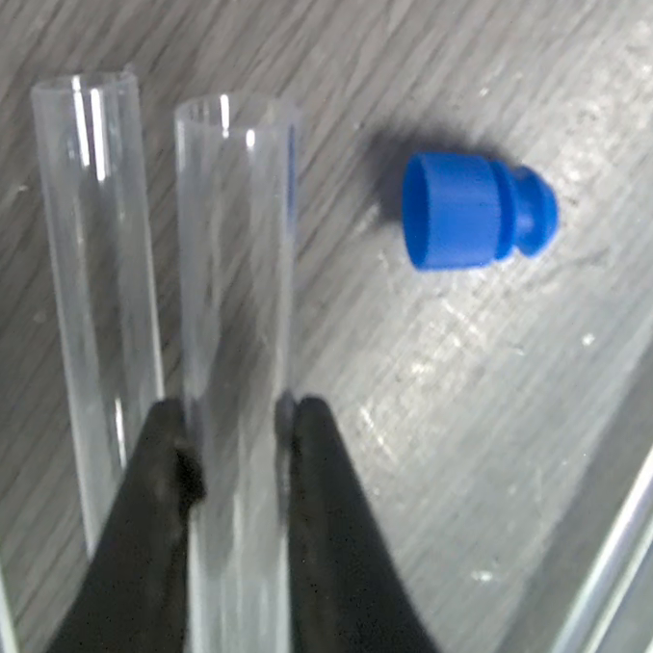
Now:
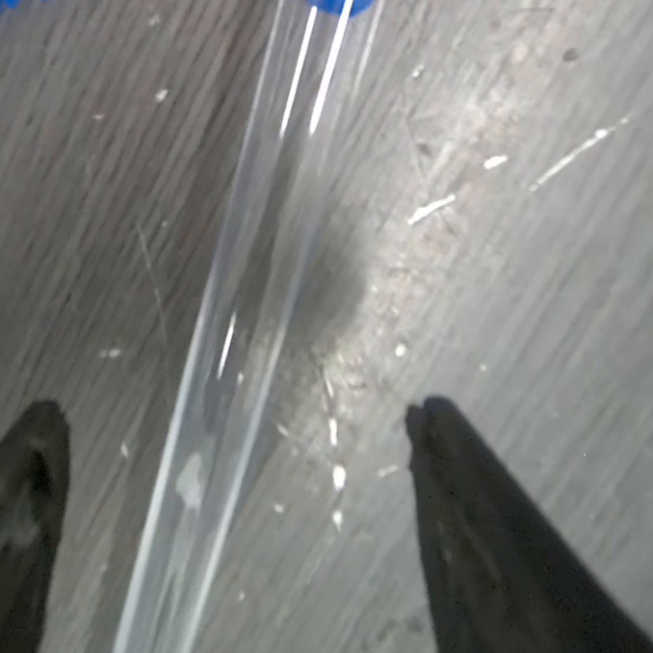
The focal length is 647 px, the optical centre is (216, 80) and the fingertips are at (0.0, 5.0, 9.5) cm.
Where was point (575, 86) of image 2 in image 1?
out of view
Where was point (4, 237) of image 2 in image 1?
[404, 451]
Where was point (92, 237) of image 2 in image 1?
[491, 463]
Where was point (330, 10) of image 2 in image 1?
out of view
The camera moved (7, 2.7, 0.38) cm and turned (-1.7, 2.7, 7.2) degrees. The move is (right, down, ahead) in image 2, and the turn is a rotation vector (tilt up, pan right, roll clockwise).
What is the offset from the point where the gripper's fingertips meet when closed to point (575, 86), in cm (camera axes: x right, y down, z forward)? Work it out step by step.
Same point in image 1: out of view, so can't triangulate
Depth by eye ≈ 11.0 cm
Right of the camera = (x − centre x) × depth / focal length = (575 − 216) × 11.0 / 647 = 6.1 cm
Down from the camera = (y − centre y) × depth / focal length = (86 − 80) × 11.0 / 647 = 0.1 cm
Offset = (right, down, depth) − fingertips = (6.1, 0.1, 11.0) − (0.0, 5.0, 9.5) = (6.1, -4.9, 1.5) cm
Between the fingers? no
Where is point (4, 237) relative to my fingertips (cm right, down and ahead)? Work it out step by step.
Same point in image 1: (404, 451)
Lens distortion: small
With the camera's turn undone = (404, 451) rotated by (1.7, -2.7, -7.2) degrees = (411, 397)
Disparity in x = 411 − 4 = 407 px
Pixels from centre = 411 − 216 = 195 px
Depth = (focal length × move right − pixels from centre × move ahead) / disparity = (647 × 7 − 195 × 0.38) / 407 = (4529 − 74.1) / 407 = 4454.9 / 407 = 10.9 cm
Right of the camera ≈ -3.6 cm
Down from the camera ≈ 2.5 cm
Offset = (right, down, depth) − fingertips = (-3.6, 2.5, 10.9) − (0.0, 5.0, 9.5) = (-3.6, -2.5, 1.4) cm
Between the fingers? no
